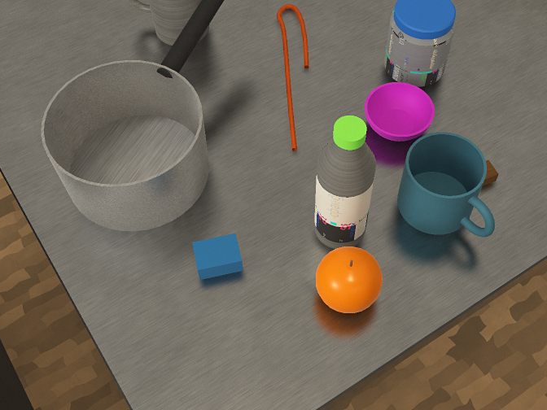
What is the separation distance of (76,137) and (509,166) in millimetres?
511

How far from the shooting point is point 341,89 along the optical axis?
36.36 inches

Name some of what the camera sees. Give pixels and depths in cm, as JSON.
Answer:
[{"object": "jar", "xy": [419, 41], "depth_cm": 85.3}, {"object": "mug", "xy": [444, 176], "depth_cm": 84.6}, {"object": "block", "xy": [217, 256], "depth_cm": 77.7}]

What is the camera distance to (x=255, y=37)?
974 millimetres

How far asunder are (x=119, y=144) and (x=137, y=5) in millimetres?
207

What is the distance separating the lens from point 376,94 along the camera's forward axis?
2.908ft

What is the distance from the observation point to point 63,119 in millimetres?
830

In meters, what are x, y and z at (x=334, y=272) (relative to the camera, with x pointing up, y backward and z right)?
(-0.067, -0.722, 0.061)

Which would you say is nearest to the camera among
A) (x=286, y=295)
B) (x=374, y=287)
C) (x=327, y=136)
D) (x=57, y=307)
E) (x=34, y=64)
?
(x=374, y=287)

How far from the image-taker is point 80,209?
824 mm

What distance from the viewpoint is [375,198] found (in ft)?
2.747

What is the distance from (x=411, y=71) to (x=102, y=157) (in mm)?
386

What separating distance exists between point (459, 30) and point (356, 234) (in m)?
0.363

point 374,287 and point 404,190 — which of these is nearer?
point 374,287

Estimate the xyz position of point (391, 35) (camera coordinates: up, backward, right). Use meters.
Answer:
(0.205, -0.880, 0.142)

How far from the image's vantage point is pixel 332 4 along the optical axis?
39.49 inches

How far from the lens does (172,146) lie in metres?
0.877

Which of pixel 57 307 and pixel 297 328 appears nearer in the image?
pixel 297 328
